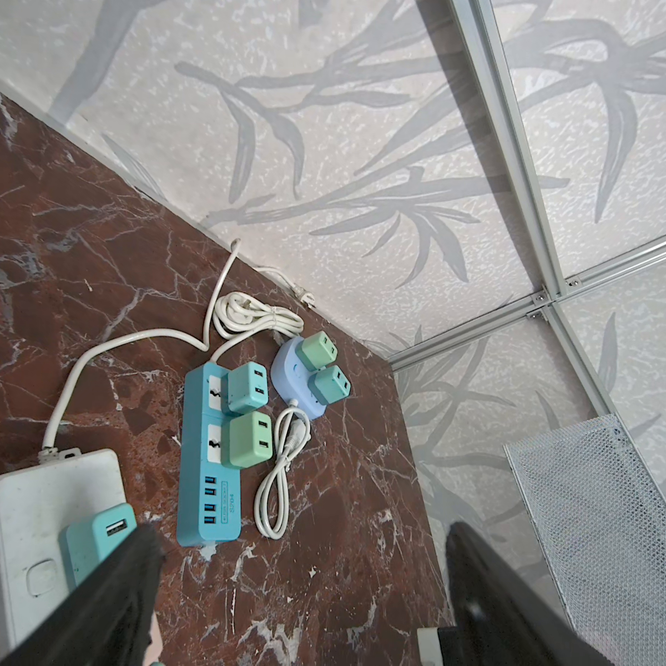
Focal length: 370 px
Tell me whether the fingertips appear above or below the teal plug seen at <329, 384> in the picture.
below
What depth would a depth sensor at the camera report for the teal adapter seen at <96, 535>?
8.4 in
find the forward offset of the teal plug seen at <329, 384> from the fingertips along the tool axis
14.6 in
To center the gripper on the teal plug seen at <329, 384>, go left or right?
right
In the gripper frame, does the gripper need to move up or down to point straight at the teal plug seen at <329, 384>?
down
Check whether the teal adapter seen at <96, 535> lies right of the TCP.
no
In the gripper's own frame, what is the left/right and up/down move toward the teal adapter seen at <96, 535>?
left by 4.6 in / down by 4.2 in
